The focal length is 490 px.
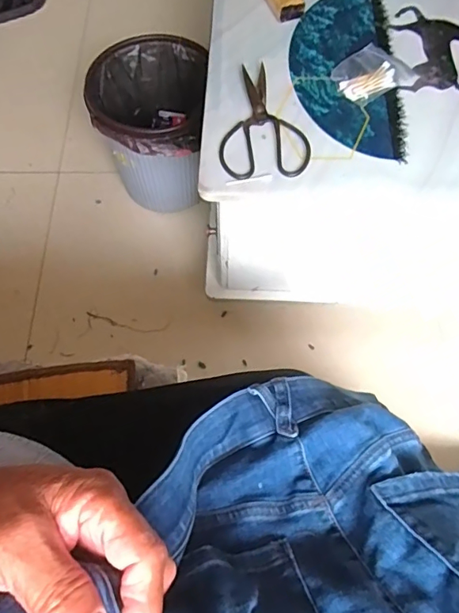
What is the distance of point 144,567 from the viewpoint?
234 mm

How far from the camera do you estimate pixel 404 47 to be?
743mm

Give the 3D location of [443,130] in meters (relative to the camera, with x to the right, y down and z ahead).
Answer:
(0.291, -0.240, 0.669)

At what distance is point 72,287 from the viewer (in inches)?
39.58

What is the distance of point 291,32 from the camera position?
2.460 ft

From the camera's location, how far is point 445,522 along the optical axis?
38.0 centimetres

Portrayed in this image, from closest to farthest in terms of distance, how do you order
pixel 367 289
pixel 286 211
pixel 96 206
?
1. pixel 286 211
2. pixel 367 289
3. pixel 96 206

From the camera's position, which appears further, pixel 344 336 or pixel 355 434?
pixel 344 336

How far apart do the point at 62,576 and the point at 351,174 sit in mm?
558

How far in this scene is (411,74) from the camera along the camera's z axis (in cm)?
71.0

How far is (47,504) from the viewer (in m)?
0.240

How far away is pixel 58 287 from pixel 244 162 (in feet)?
1.767

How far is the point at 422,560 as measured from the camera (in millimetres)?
345

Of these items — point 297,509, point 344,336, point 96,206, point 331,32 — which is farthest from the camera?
point 96,206

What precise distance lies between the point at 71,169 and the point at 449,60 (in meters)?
0.795

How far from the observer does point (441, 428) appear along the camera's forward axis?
0.899 m

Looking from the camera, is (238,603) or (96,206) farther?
(96,206)

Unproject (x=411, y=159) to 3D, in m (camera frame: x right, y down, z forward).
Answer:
(0.241, -0.195, 0.652)

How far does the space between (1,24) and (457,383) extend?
146.6cm

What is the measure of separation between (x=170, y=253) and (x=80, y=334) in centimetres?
25.0

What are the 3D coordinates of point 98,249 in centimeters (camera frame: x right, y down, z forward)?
(-27.9, -12.0, 104.6)

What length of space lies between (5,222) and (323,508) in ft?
3.159

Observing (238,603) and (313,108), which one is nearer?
(238,603)
